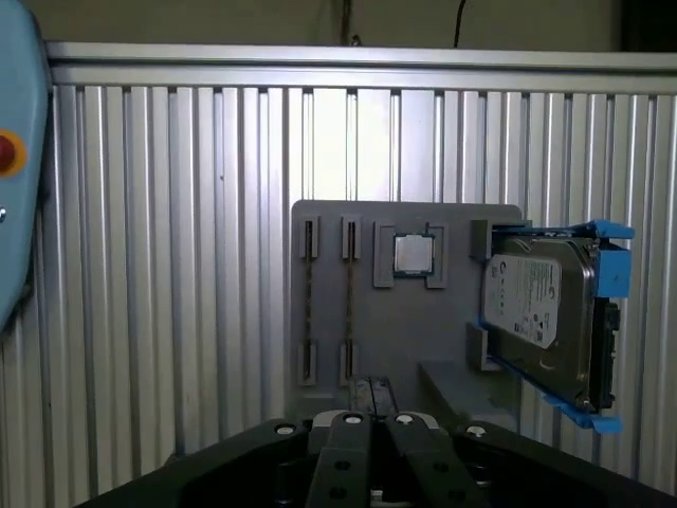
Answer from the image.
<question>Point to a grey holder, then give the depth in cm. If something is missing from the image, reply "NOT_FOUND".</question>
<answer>column 408, row 329, 37.8 cm</answer>
